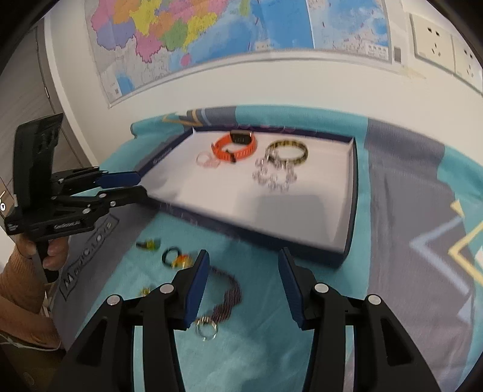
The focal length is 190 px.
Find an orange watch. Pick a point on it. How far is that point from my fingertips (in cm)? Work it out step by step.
Where the fingertips would meet: pixel (244, 258), depth ≈ 12.9 cm
Orange watch: pixel (242, 138), depth ≈ 28.5 cm
Ahead = object depth − fingertip depth = 28.5 − 12.9 = 15.6 cm
Right of the fingertips ≈ -0.2 cm
Down from the fingertips ≈ -14.9 cm
Distance = √(ahead² + right² + down²) = √(15.6² + (-0.2)² + (-14.9)²) = 21.6 cm
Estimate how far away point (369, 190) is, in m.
0.184
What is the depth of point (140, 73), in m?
0.373
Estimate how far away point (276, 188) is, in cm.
21.4
